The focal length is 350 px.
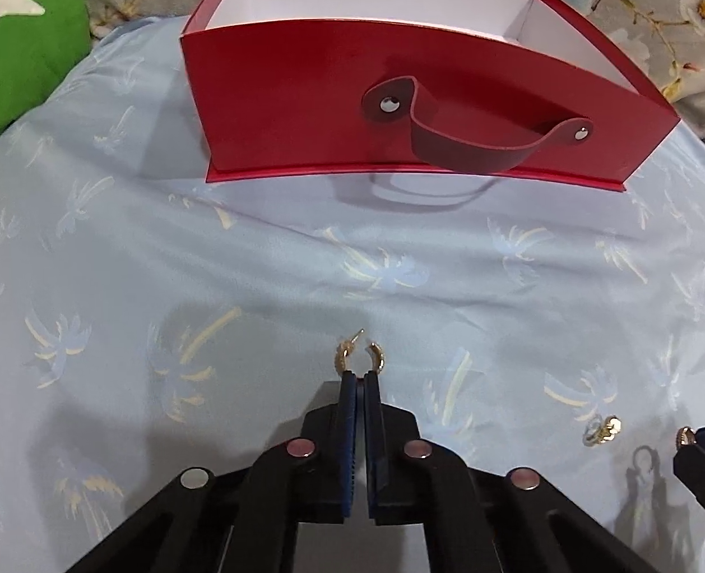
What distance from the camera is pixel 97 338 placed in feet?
0.415

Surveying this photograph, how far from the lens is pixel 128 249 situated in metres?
0.151

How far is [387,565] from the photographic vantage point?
0.095 m

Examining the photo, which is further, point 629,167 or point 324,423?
point 629,167

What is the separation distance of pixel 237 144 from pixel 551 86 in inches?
6.82

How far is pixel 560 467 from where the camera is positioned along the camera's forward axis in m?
0.116

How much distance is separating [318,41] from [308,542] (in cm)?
19.5

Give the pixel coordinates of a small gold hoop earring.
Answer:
[360,357]

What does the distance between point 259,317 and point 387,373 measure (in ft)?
0.190

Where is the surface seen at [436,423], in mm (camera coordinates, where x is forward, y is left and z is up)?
(125, -33, -54)

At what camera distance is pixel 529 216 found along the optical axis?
0.190 metres

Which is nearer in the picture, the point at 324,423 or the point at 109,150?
the point at 324,423

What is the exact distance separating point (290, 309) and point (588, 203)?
0.735 ft

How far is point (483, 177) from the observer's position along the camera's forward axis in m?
0.204

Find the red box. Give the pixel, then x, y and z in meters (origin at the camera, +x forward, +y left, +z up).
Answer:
[416, 95], at (0.130, -0.027, 0.082)

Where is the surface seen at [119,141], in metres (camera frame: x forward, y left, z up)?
(0.198, 0.175, 0.109)

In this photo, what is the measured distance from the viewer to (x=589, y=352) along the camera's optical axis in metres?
0.146

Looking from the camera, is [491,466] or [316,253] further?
[316,253]

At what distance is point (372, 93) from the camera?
0.481 ft
